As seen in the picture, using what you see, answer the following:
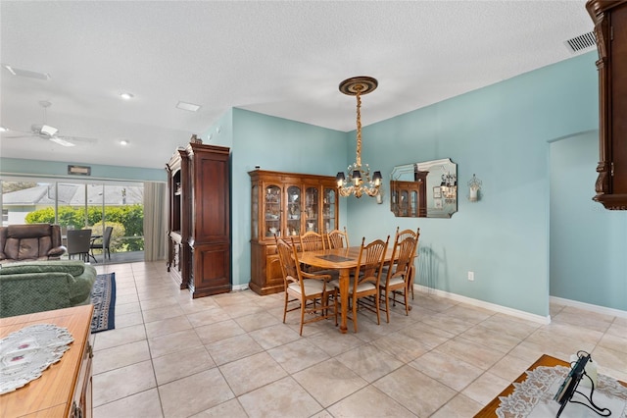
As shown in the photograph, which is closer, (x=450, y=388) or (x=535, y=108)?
(x=450, y=388)

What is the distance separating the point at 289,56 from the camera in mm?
3010

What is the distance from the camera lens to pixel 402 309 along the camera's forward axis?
3650 mm

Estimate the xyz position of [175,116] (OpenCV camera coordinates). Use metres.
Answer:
(-2.39, -1.60, 4.80)

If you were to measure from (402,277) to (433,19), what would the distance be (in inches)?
114

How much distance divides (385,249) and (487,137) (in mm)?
2183

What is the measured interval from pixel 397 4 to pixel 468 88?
6.91 ft

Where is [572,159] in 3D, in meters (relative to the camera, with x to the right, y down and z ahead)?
(3.53, -0.67, 3.78)

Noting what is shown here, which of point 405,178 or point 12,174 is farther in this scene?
point 12,174

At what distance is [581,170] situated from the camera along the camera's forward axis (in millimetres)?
3701

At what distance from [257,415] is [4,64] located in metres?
4.33

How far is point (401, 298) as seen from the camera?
13.5 feet

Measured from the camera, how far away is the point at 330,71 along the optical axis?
130 inches

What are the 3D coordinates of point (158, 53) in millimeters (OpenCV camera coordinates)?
(-1640, -1640, 2924)

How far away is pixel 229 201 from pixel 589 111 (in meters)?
4.66

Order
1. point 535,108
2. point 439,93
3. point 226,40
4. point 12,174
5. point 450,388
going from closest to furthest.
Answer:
point 450,388 → point 226,40 → point 535,108 → point 439,93 → point 12,174

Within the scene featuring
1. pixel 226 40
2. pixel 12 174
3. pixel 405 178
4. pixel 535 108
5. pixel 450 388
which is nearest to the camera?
pixel 450 388

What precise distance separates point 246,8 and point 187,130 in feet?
12.9

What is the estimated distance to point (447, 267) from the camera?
414 cm

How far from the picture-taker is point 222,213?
14.7 ft

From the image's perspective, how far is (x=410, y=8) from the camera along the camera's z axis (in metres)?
2.30

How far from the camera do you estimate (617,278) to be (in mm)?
3406

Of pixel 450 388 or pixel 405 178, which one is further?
pixel 405 178
